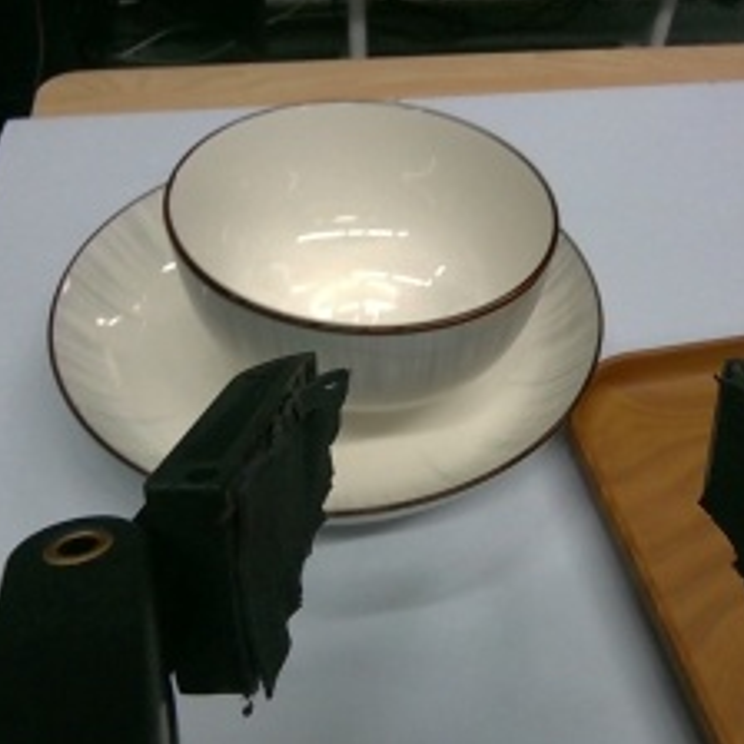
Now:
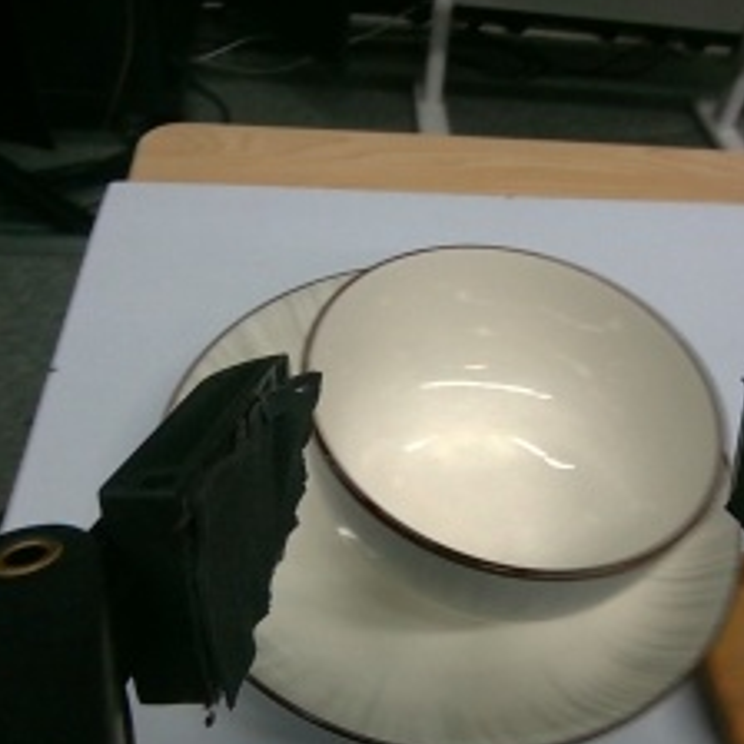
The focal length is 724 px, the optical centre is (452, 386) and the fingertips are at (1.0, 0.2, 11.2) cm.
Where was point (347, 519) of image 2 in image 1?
[228, 326]
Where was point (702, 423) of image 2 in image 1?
[542, 216]
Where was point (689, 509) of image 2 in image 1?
[530, 271]
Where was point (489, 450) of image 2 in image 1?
[363, 285]
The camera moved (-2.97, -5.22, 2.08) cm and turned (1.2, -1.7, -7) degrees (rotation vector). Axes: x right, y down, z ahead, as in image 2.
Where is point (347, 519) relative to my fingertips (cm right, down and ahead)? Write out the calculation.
Match in image 1: (228, 326)
Lens distortion: small
With the camera's turn undone = (228, 326) rotated by (-1.2, 1.7, 7) degrees = (260, 316)
Parallax in y = 316 - 519 = -203 px
Pixels from centre = 316 - 386 = -70 px
Depth = (focal length * move down - pixels from centre * move ahead) / parallax = (724 * (-5.22) - (-70) * 2.08) / (-203) = (-3779.28 - (-145.6)) / (-203) = -3633.68 / (-203) = 17.9 cm
Right of the camera = (x - centre x) * depth / focal length = (347 - 452) * 17.9 / 724 = -2.6 cm
Down from the camera = (y - centre y) * depth / focal length = (519 - 386) * 17.9 / 724 = 3.3 cm
From the fingertips = (right, down, depth) - fingertips = (-2.6, 3.3, 17.9) - (1.0, 0.2, 11.2) = (-3.6, 3.1, 6.7) cm
Between the fingers? no
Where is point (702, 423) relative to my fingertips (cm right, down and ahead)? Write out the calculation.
Match in image 1: (542, 216)
Lens distortion: small
With the camera's turn undone = (542, 216) rotated by (-1.2, 1.7, 7) degrees = (583, 245)
Parallax in y = 245 - 423 = -178 px
Pixels from centre = 245 - 386 = -141 px
Depth = (focal length * move down - pixels from centre * move ahead) / parallax = (724 * (-5.22) - (-141) * 2.08) / (-178) = (-3779.28 - (-293.28)) / (-178) = -3486 / (-178) = 19.6 cm
Right of the camera = (x - centre x) * depth / focal length = (702 - 452) * 19.6 / 724 = 6.8 cm
Down from the camera = (y - centre y) * depth / focal length = (423 - 386) * 19.6 / 724 = 1.0 cm
From the fingertips = (right, down, depth) - fingertips = (6.8, 1.0, 19.6) - (1.0, 0.2, 11.2) = (5.8, 0.8, 8.4) cm
Between the fingers? no
